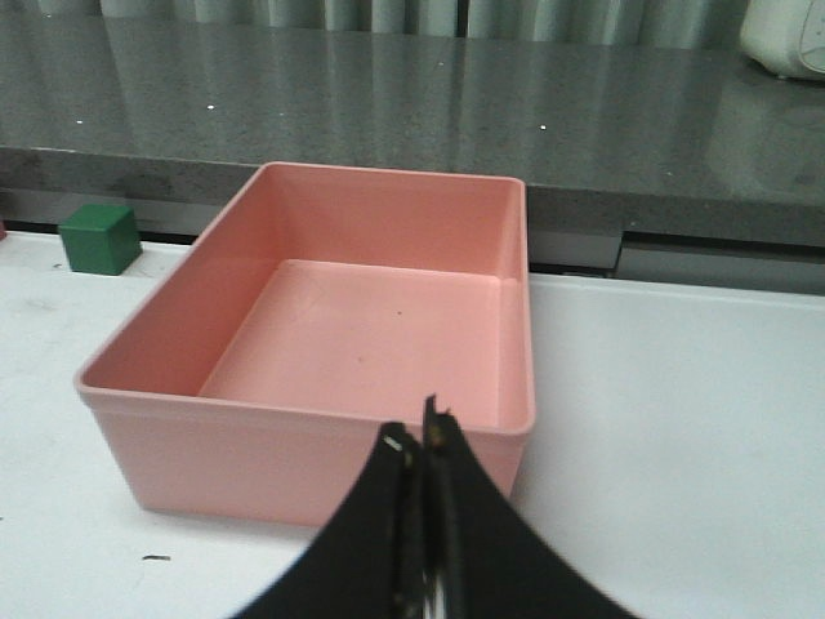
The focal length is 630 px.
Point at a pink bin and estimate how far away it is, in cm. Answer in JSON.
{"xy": [344, 295], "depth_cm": 57.6}
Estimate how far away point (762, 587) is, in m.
0.35
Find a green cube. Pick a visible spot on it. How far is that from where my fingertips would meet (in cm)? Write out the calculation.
Where the fingertips would meet: at (424, 468), depth ≈ 11.7 cm
Green cube: at (101, 241), depth ≈ 58.5 cm
Forward = object depth - fingertip depth = 58.5 - 11.7 = 46.8 cm
Right of the fingertips ≈ -28.4 cm
Down from the fingertips ≈ -8.0 cm
Total distance = √(forward² + right² + down²) = √(46.8² + (-28.4)² + (-8.0)²) = 55.3 cm
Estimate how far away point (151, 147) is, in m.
0.63
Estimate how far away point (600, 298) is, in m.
0.59
